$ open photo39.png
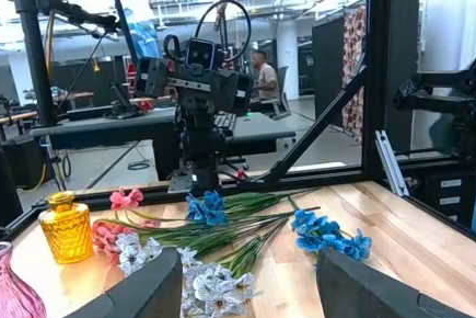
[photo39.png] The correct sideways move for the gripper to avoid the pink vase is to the right.
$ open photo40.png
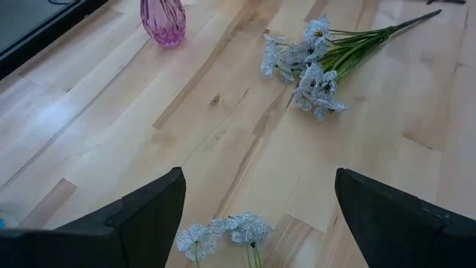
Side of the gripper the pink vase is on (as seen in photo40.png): left
